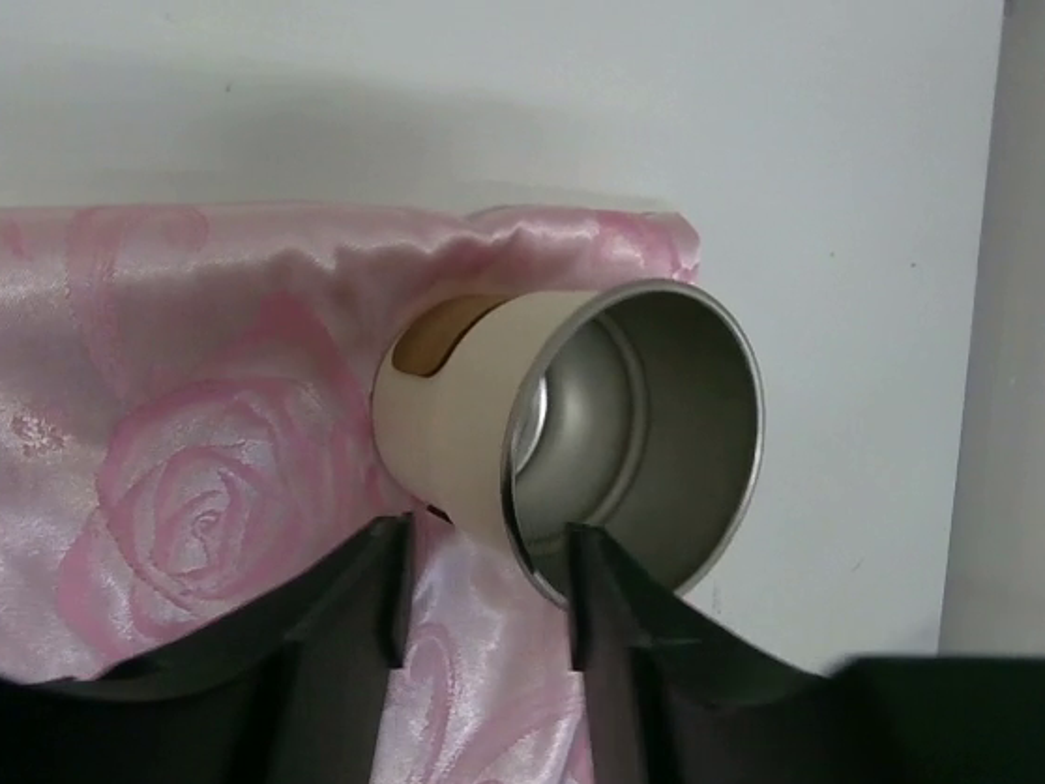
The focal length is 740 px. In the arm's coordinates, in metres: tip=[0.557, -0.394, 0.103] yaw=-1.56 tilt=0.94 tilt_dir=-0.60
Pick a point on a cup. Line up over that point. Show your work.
Cup: at (600, 448)
Where the gripper would land: (347, 487)
Gap right in the image ≈ 0.063 m
Gap up in the image ≈ 0.008 m
Image right, in the arm's axes = (cos(yaw), sin(yaw)) = (cos(-1.56), sin(-1.56)) = (0.011, -1.000)
Image up, in the arm's axes = (-sin(yaw), cos(yaw)) = (1.000, 0.011)
Move = gap right * image right + gap up * image up = 0.063 * (0.011, -1.000) + 0.008 * (1.000, 0.011) = (0.009, -0.063) m
New position = tip + move = (0.557, -0.394) + (0.009, -0.063) = (0.566, -0.457) m
Length of the move = sqrt(0.009^2 + (-0.063)^2) = 0.064 m
Lined up to begin with (within 0.02 m)? 0.064 >= 0.02, so no
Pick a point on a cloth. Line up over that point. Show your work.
Cloth: at (147, 448)
Where the gripper would land: (347, 487)
Gap right in the image ≈ -0.050 m
Gap up in the image ≈ 0.015 m
Image right, in the arm's axes = (cos(yaw), sin(yaw)) = (cos(-1.56), sin(-1.56)) = (0.011, -1.000)
Image up, in the arm's axes = (-sin(yaw), cos(yaw)) = (1.000, 0.011)
Move = gap right * image right + gap up * image up = -0.050 * (0.011, -1.000) + 0.015 * (1.000, 0.011) = (0.014, 0.050) m
New position = tip + move = (0.557, -0.394) + (0.014, 0.050) = (0.571, -0.344) m
Length of the move = sqrt(0.014^2 + 0.050^2) = 0.052 m
Lined up to begin with (within 0.02 m)? 0.052 >= 0.02, so no
